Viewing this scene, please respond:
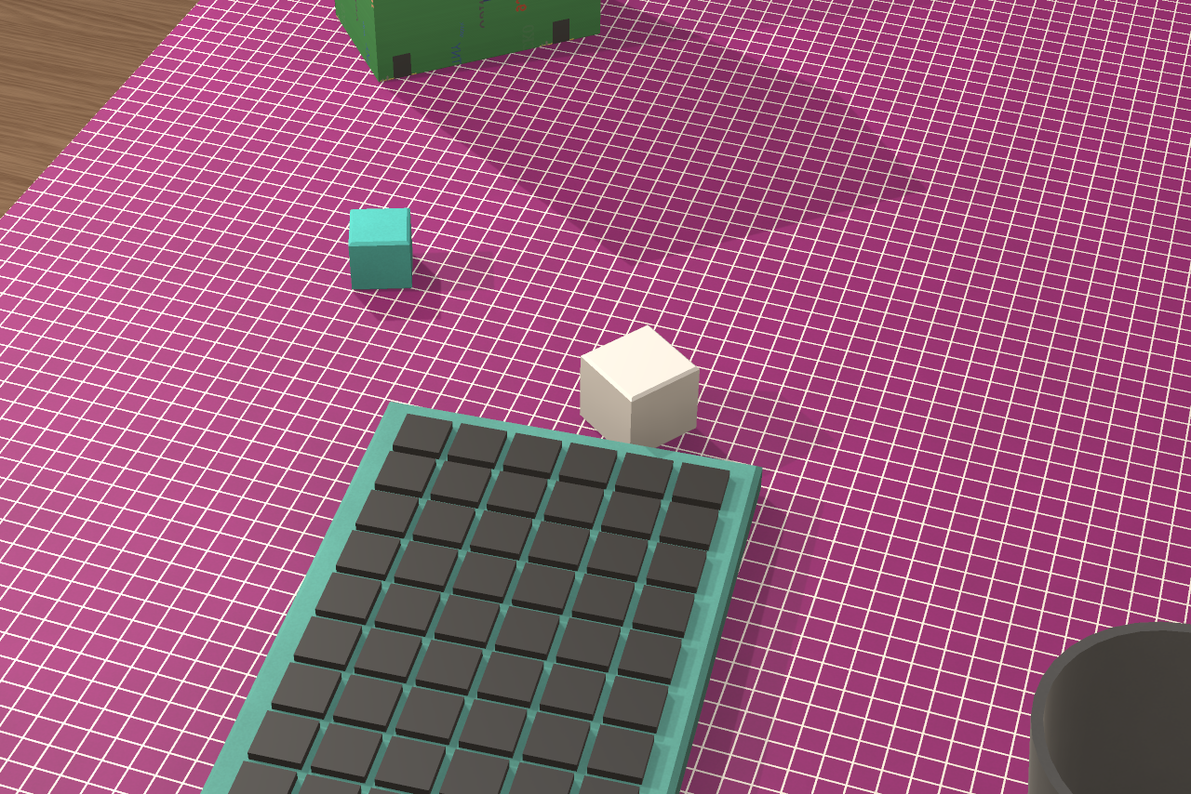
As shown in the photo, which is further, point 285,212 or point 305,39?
point 305,39

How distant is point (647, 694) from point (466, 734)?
2.15 inches

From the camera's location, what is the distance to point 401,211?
77.0 cm

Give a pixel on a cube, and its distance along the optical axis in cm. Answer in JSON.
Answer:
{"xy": [639, 390], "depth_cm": 68.7}

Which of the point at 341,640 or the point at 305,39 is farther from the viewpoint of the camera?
the point at 305,39

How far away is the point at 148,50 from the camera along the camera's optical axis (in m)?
2.328

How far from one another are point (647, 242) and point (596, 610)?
0.687 ft

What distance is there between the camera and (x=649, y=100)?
0.869 m

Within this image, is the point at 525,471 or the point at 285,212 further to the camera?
the point at 285,212

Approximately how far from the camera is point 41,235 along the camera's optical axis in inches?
31.24

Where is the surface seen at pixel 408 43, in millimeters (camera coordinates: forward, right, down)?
(869, -79, -150)

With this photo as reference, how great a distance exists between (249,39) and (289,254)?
6.18 inches

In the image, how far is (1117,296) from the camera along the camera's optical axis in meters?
0.774

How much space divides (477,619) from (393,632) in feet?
0.085

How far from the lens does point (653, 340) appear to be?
2.316 feet

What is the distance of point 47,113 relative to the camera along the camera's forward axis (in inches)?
87.82

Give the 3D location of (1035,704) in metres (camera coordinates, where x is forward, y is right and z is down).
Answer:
(0.507, 0.108, 0.076)

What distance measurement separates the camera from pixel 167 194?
0.814m
